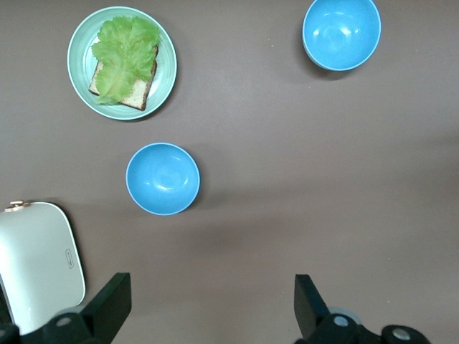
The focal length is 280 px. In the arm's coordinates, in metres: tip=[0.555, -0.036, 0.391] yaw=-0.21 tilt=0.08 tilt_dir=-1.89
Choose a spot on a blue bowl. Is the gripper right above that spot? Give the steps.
Blue bowl: pixel (163, 179)
Where the gripper would land: (228, 172)
Offset right in the image ~ -0.129 m
Offset up in the image ~ -0.008 m
Image right, in the arm's axes = (cos(yaw), sin(yaw)) = (cos(-0.21), sin(-0.21)) = (0.978, -0.208)
Image up, in the arm's axes = (-sin(yaw), cos(yaw)) = (0.208, 0.978)
Move = offset right * image right + offset up * image up = -0.129 * (0.978, -0.208) + (-0.008) * (0.208, 0.978) = (-0.128, 0.019) m
New position = tip + move = (0.555, -0.036) + (-0.128, 0.019) = (0.427, -0.017) m
Distance to move = sqrt((-0.128)**2 + 0.019**2) = 0.129 m
Lined up (within 0.02 m)? 0.129 >= 0.02, so no
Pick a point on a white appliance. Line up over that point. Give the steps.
White appliance: pixel (41, 279)
Where the gripper would land: (228, 172)
Offset right in the image ~ -0.315 m
Offset up in the image ~ -0.153 m
Image right, in the arm's axes = (cos(yaw), sin(yaw)) = (cos(-0.21), sin(-0.21)) = (0.978, -0.208)
Image up, in the arm's axes = (-sin(yaw), cos(yaw)) = (0.208, 0.978)
Move = offset right * image right + offset up * image up = -0.315 * (0.978, -0.208) + (-0.153) * (0.208, 0.978) = (-0.340, -0.084) m
New position = tip + move = (0.555, -0.036) + (-0.340, -0.084) = (0.215, -0.120) m
Distance to move = sqrt((-0.340)**2 + (-0.084)**2) = 0.350 m
Already lined up (within 0.02 m)? 0.350 >= 0.02, so no
